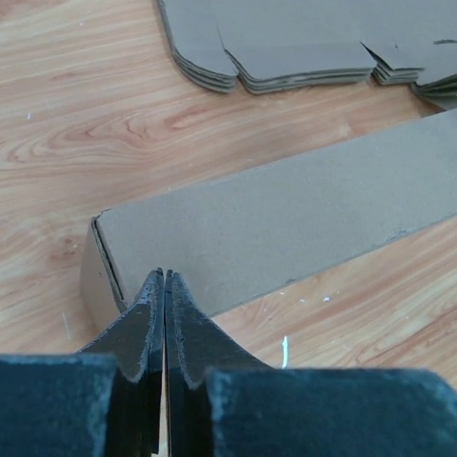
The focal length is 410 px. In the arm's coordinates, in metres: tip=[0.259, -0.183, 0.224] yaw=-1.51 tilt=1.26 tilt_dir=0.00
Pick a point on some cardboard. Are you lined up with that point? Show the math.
Cardboard: at (249, 230)
Going straight down, the gripper lands at: (115, 340)
Gap right in the image ≈ 0.044 m
Gap up in the image ≈ 0.032 m
Image right, in the arm's axes = (cos(yaw), sin(yaw)) = (cos(-1.51), sin(-1.51)) = (0.061, -0.998)
Image up, in the arm's axes = (-sin(yaw), cos(yaw)) = (0.998, 0.061)
Move = gap right · image right + gap up · image up = 0.044 · (0.061, -0.998) + 0.032 · (0.998, 0.061) = (0.035, -0.042) m
Goal = tip + move = (0.259, -0.183) + (0.035, -0.042) = (0.294, -0.225) m
Distance to move = √(0.035² + (-0.042)²) = 0.055 m
Lined up (within 0.02 m)? 0.055 ≥ 0.02, so no
